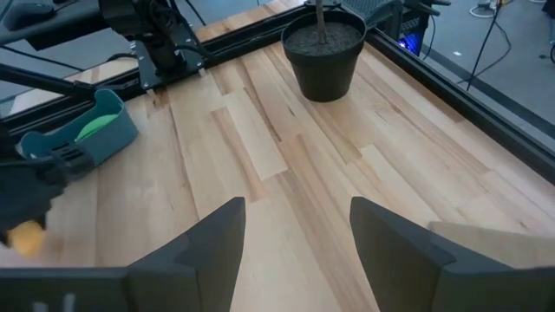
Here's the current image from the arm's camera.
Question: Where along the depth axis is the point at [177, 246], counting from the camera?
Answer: The point at [177, 246] appears at a camera distance of 66 millimetres.

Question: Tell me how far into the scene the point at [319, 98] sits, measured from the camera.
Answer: The camera is separated from the point at [319, 98] by 446 millimetres.

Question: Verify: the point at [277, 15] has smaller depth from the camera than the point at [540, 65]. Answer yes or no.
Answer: Yes

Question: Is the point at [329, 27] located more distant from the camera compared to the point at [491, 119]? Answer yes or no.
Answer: Yes

